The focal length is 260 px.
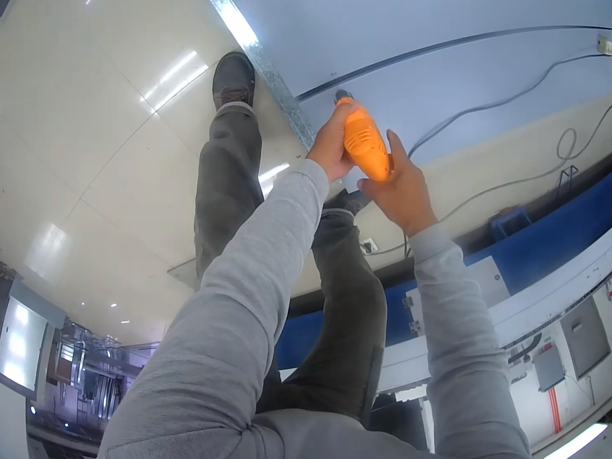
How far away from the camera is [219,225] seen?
1.356ft

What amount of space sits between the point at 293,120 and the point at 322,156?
35.1 cm

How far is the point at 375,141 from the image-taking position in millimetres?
373

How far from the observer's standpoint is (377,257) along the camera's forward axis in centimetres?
121.9

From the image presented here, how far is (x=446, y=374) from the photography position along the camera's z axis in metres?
0.277

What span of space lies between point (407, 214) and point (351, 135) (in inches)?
5.99

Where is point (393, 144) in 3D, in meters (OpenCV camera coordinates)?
(0.142, -0.136, 0.388)

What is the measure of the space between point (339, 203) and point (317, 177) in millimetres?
536

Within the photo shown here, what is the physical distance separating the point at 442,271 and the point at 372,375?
0.313m

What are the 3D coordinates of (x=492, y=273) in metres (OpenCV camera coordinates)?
(0.865, 0.210, 0.973)

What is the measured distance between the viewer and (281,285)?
313 millimetres

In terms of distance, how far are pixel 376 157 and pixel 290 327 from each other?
1.183 metres

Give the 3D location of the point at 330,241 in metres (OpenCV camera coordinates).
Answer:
(0.080, 0.039, 0.840)

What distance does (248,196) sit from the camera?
495 millimetres

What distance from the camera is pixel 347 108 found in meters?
0.389

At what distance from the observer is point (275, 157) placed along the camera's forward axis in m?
0.799

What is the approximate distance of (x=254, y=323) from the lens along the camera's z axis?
0.248m
